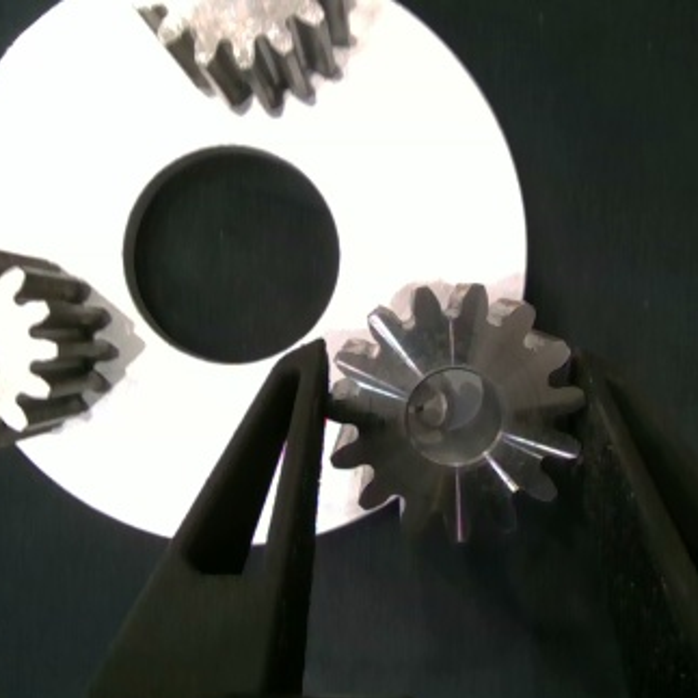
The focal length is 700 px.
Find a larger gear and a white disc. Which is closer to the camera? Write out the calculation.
Larger gear: at (448, 400), depth ≈ 11.2 cm
White disc: at (89, 115), depth ≈ 16.4 cm
Compare the depths: 11.2 < 16.4
Closer to the camera: larger gear
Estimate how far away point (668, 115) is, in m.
0.172
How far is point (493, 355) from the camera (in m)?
0.112
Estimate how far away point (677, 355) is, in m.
0.176
